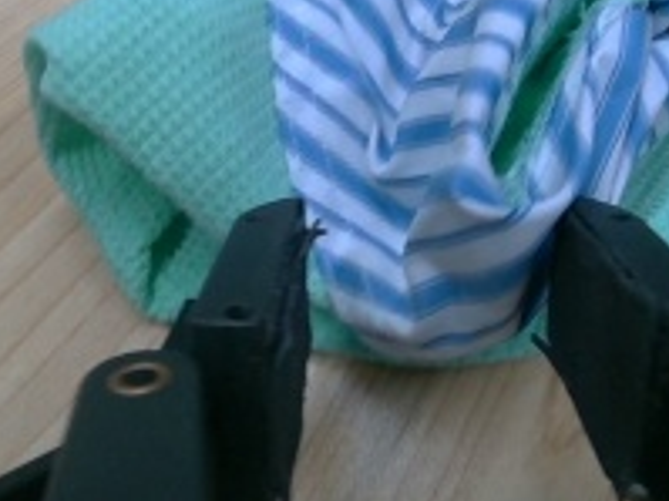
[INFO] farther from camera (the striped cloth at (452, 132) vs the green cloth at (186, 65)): green cloth
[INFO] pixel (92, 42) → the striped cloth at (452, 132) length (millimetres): 68
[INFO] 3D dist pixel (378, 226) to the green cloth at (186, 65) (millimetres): 51
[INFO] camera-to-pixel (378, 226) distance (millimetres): 104
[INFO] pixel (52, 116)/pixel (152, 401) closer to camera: pixel (152, 401)
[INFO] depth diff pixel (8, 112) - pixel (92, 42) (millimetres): 38
